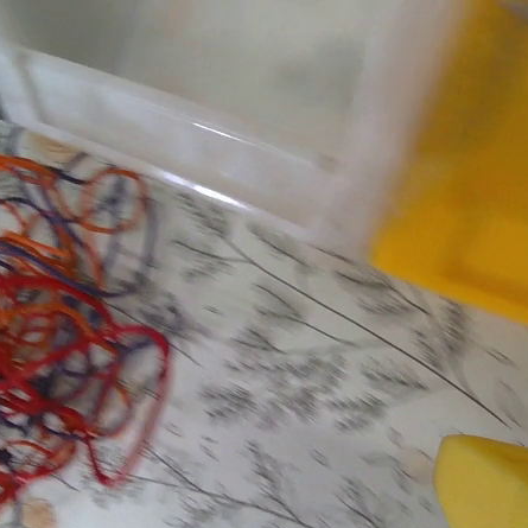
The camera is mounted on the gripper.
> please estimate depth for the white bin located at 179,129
12.6 centimetres
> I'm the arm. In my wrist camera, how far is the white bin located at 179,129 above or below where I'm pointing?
5.7 centimetres up
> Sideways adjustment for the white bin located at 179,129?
0.8 centimetres left
